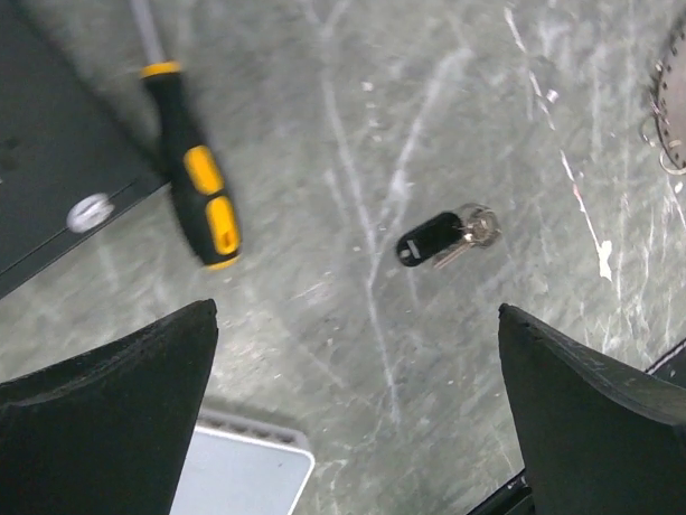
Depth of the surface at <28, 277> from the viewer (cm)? 23.7 centimetres
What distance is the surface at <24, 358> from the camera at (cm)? 26.6 centimetres
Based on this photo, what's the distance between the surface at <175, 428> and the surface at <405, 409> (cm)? 24.3 centimetres
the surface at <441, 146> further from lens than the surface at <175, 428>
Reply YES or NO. YES
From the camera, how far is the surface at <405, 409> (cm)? 34.0 centimetres
